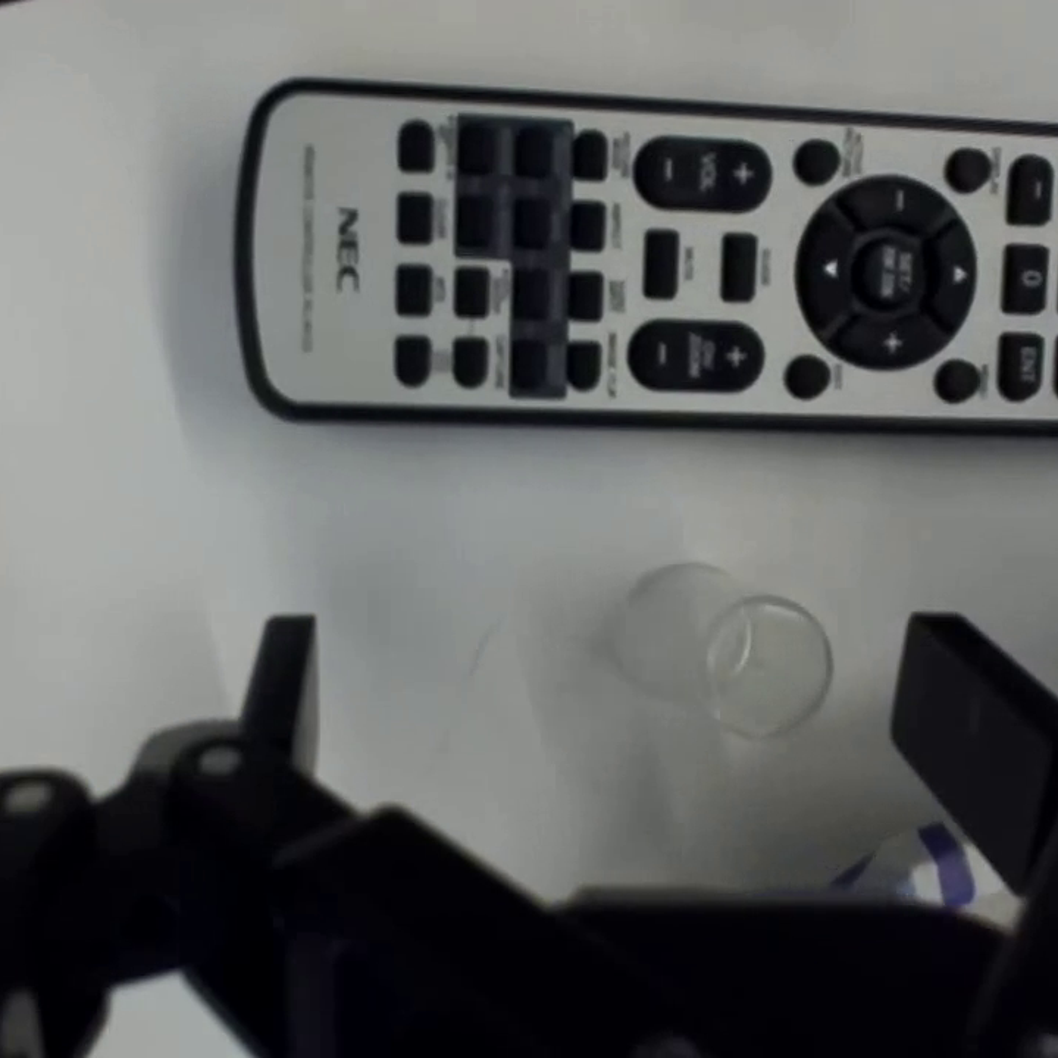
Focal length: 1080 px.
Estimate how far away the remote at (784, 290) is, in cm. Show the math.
Real span: about 5.1 cm
Opposite edges: (781, 427), (788, 109)
Apparent span = sqrt((788 - 781)^2 + (427 - 109)^2) = 318 px
Depth = focal length * real span / apparent span = 1080 * 5.1 / 318 = 17.3 cm
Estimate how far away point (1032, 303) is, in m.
0.179
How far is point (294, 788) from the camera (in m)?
0.111
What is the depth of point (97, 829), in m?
0.111
